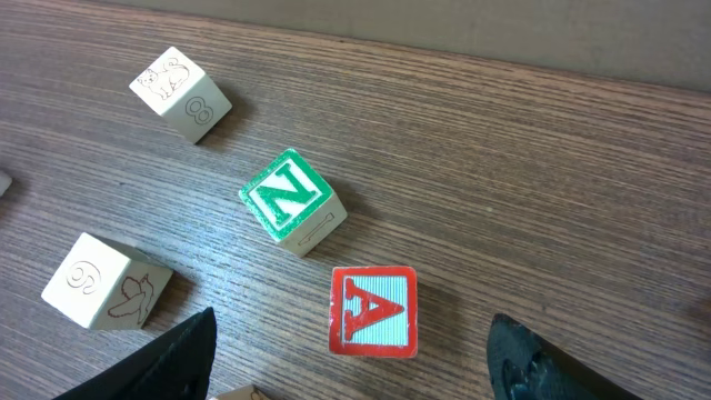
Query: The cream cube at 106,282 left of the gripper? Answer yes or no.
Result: yes
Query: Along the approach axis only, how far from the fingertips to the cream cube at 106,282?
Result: 44 millimetres
